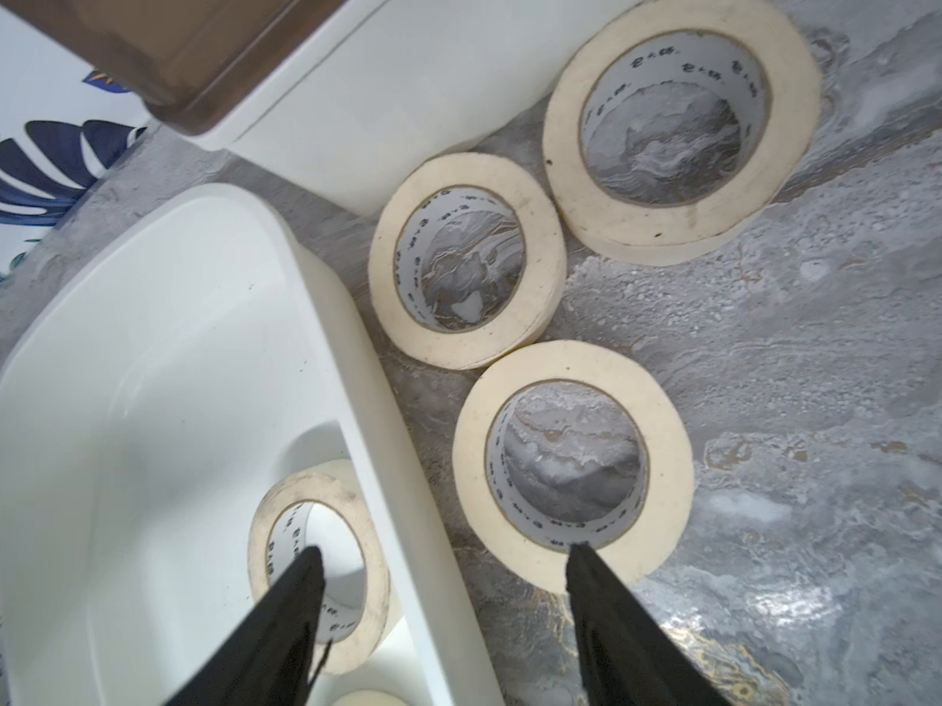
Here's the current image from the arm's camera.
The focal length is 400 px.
Which direction would be a mistaken instruction for sliding from the roll near [457, 185] over to the brown lid near [190, 52] in this image, left or right?
A: left
B: right
Answer: B
After the wrist spins the camera half a turn around its viewing axis, where would the brown lid near [190, 52] be relative to the roll near [457, 185]: right or left?
A: left
B: right
Answer: B
First claim: the roll near [457, 185] is closer to the camera than the brown lid near [190, 52]. Second claim: the brown lid near [190, 52] is closer to the camera than the roll near [457, 185]. Which should be rejected, the first claim or the second claim?
A: the first claim
B: the second claim
Answer: A
Suppose someone stood far beyond both objects, looking straight back toward the camera. Which would be nearer to them, the brown lid near [190, 52] or the roll near [457, 185]?
A: the roll
B: the brown lid
Answer: A
